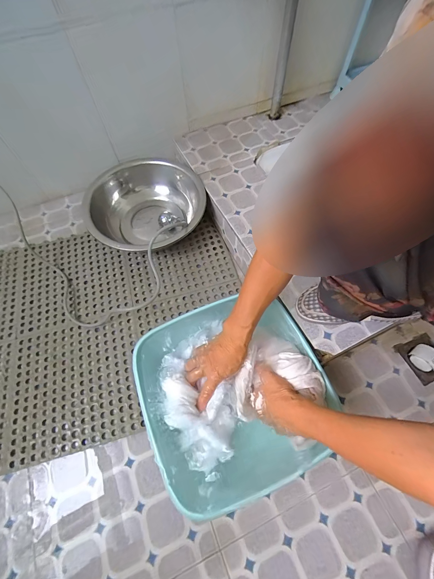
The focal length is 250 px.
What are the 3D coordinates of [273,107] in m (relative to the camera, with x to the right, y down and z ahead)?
(0.192, -0.620, 0.862)

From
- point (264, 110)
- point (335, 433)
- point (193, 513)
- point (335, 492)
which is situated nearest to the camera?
point (335, 433)

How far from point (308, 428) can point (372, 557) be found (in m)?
0.31

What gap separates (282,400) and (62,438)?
0.47 m

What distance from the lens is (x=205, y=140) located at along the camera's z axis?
0.81 meters

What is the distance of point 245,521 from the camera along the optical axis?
458mm

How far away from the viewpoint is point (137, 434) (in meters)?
0.52

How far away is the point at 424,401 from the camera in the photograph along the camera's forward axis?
54.3cm

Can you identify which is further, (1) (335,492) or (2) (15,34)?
(2) (15,34)

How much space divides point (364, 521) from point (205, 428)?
33.5 centimetres

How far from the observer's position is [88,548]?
0.45 meters

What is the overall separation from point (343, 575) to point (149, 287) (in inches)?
26.81

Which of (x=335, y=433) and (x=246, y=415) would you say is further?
(x=246, y=415)

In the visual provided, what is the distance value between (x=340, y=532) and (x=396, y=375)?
0.33m

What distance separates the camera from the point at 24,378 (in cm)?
59.2

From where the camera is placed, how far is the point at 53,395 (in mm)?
571

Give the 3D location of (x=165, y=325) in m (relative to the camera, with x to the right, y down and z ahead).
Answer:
(-0.102, 0.071, 0.505)

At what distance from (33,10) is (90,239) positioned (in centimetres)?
47.9

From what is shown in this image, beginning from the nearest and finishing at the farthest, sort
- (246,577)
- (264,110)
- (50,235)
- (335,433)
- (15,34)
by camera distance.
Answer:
(335,433), (246,577), (15,34), (50,235), (264,110)

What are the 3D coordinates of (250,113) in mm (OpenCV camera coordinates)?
(117, -613, 878)

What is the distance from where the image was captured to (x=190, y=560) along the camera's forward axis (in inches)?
17.15

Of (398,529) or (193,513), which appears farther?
(398,529)

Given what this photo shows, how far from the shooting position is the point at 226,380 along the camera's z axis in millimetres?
474
